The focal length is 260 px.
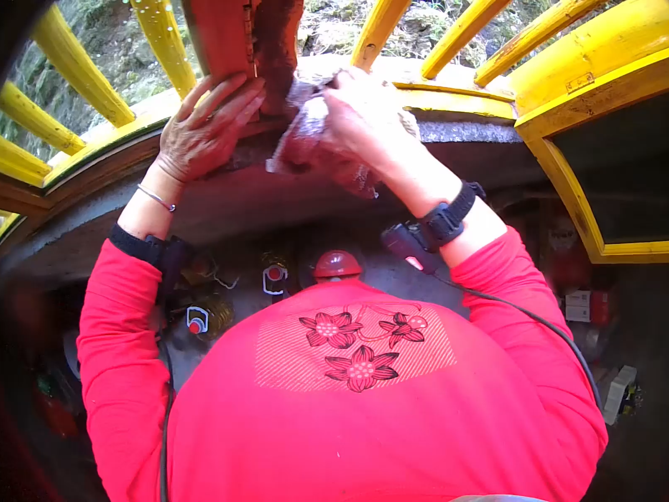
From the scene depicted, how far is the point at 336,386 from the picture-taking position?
15.6 cm

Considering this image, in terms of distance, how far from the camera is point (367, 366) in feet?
0.555

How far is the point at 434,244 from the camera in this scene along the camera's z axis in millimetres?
248

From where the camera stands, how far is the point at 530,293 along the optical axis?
19.1 centimetres

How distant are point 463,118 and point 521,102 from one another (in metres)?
0.154

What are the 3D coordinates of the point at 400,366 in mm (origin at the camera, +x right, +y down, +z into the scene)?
(44, 80, 160)

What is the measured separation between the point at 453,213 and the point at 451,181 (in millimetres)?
32

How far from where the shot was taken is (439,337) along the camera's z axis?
16.5cm

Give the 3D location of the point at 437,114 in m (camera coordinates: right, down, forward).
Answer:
(0.154, -0.210, 0.331)

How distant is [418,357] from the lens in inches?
6.29

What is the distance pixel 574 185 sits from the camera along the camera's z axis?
31.7 cm

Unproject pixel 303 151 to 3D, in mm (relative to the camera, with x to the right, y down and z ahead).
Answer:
(-35, -106, 262)

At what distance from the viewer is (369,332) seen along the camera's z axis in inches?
7.68

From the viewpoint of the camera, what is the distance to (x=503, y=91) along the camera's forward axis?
1.093ft

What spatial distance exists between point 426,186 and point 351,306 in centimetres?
13.2
